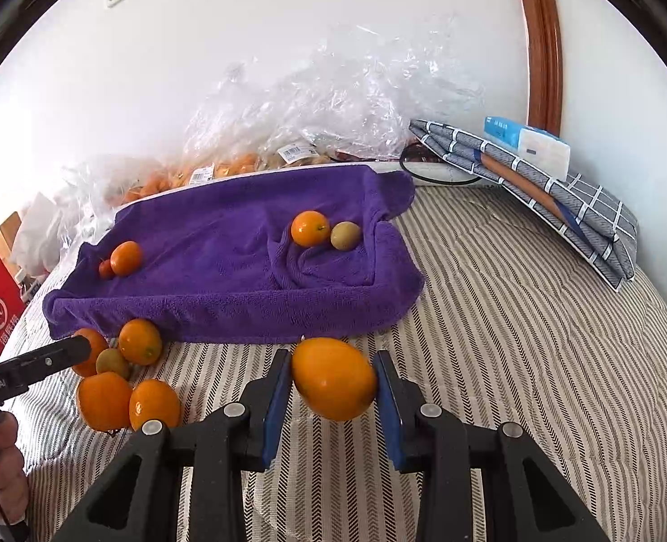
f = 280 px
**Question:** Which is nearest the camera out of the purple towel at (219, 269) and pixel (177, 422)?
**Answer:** Pixel (177, 422)

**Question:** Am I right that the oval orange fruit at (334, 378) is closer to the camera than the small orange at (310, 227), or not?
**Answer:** Yep

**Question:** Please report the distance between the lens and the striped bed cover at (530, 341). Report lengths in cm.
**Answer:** 14.3 cm

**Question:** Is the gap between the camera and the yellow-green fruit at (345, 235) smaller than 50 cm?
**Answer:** Yep

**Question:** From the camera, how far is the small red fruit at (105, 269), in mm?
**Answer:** 235 mm

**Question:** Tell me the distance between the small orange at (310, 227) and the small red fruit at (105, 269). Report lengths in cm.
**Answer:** 24.1 cm

